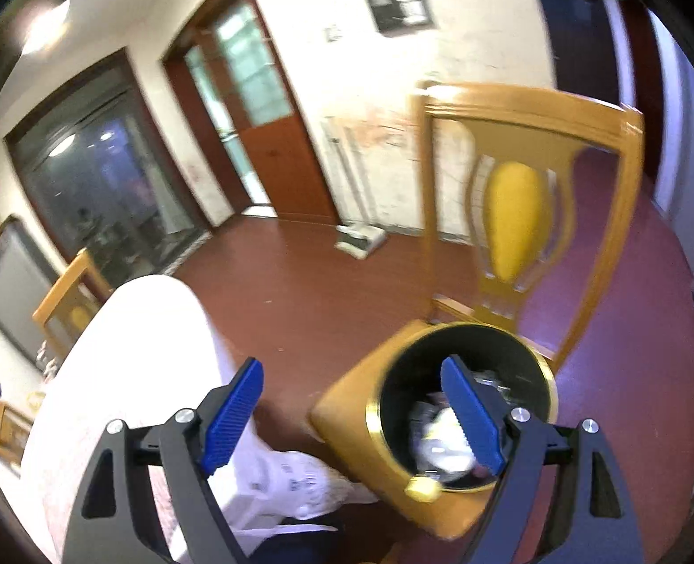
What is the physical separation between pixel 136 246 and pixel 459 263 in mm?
3059

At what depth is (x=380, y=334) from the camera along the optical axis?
1.233 meters

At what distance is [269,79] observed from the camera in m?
1.491

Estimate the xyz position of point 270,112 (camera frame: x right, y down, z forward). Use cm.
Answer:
(-59.4, -130.7, 174.2)

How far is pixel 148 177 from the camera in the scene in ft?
7.158

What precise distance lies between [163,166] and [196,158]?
38.4 cm

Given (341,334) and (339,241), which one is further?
(339,241)

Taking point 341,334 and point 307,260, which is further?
point 307,260

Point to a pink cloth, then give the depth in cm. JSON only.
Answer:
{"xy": [142, 331], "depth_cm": 42.9}

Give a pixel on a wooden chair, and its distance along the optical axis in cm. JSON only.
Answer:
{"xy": [350, 407], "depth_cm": 58.6}

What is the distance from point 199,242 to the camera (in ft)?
8.910

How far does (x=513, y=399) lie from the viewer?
1.106 feet

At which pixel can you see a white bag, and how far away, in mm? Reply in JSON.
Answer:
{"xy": [297, 487], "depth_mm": 313}

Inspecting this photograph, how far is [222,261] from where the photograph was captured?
7.316 feet

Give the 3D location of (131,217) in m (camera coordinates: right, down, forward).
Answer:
(-2.303, -0.697, 2.155)

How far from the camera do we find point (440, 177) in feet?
4.157

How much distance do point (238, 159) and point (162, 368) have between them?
307.0 centimetres

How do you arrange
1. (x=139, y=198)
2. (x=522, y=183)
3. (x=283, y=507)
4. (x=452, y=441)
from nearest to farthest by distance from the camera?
1. (x=452, y=441)
2. (x=283, y=507)
3. (x=522, y=183)
4. (x=139, y=198)

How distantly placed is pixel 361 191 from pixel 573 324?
1469 millimetres

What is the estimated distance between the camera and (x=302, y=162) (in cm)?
172.7
